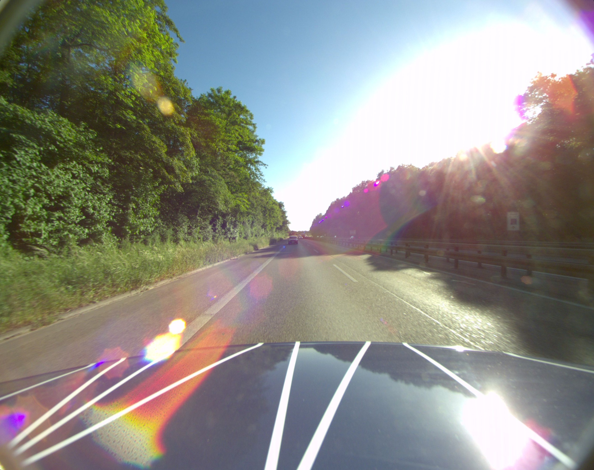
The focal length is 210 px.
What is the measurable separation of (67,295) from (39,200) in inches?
181

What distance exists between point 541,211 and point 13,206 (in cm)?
3671

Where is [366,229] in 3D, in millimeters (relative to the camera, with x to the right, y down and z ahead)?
(24118, -2866, 73525)

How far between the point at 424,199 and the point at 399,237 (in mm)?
11879

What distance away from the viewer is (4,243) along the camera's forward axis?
596cm

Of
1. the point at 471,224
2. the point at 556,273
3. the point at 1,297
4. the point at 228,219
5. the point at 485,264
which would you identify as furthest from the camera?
the point at 471,224

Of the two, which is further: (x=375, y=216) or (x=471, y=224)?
(x=375, y=216)

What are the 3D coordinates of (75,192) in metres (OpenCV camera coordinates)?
(-8.36, -1.67, 7.83)

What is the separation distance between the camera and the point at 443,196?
113 feet

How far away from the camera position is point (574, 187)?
17.0m

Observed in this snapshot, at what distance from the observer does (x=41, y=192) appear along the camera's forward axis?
272 inches

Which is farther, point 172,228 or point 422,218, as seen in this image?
point 422,218

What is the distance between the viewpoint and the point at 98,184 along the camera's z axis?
9.31 m

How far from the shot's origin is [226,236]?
2405cm

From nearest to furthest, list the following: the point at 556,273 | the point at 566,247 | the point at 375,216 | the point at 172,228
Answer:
the point at 556,273, the point at 172,228, the point at 566,247, the point at 375,216

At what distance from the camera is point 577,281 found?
4.72m

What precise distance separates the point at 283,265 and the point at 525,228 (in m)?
26.0

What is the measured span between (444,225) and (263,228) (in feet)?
124

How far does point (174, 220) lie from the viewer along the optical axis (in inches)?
687

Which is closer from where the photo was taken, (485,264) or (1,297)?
(1,297)

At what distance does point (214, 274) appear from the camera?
9536mm

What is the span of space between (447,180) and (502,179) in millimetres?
11612

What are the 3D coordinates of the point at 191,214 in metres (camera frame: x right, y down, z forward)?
(-10.55, -2.22, 20.68)
